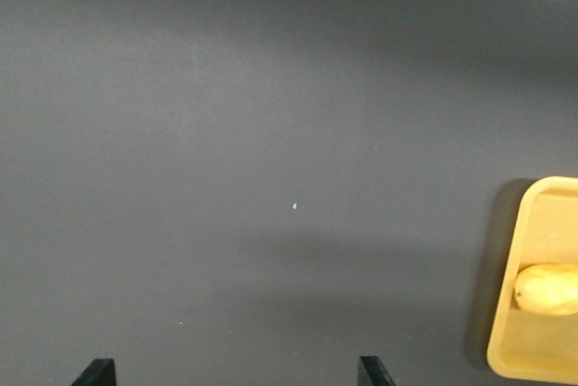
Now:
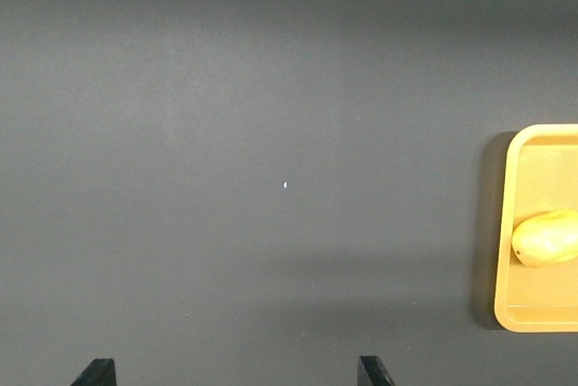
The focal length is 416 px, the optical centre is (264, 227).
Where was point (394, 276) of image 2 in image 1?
[392, 307]
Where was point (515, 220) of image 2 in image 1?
[521, 264]
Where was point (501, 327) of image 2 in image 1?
[490, 369]
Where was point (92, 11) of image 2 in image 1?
[117, 6]
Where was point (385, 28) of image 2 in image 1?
[415, 59]
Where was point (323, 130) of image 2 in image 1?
[340, 155]
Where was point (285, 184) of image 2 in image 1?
[294, 206]
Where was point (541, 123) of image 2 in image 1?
[558, 175]
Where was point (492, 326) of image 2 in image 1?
[483, 367]
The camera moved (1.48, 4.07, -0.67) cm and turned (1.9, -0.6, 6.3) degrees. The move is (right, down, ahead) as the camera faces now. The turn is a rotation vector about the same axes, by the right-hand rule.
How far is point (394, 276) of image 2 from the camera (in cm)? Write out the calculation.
Same point in image 1: (392, 307)
Lens distortion: small
Without the rotation = (392, 307) rotated by (-1.9, 0.6, -6.3) degrees = (406, 307)
Parallax in y = 307 - 276 = 31 px
Pixels from centre = 307 - 227 = 80 px
Depth = (focal length · move down - pixels from centre · move ahead) / parallax = (416 · 4.07 - 80 · (-0.67)) / 31 = (1693.12 - (-53.6)) / 31 = 1746.72 / 31 = 56.3 cm
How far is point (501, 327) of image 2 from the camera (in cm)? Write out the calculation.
Same point in image 1: (490, 369)
Lens distortion: small
Without the rotation = (490, 369) rotated by (-1.9, 0.6, -6.3) degrees = (513, 359)
Parallax in y = 359 - 327 = 32 px
Pixels from centre = 359 - 227 = 132 px
Depth = (focal length · move down - pixels from centre · move ahead) / parallax = (416 · 4.07 - 132 · (-0.67)) / 32 = (1693.12 - (-88.44)) / 32 = 1781.56 / 32 = 55.7 cm
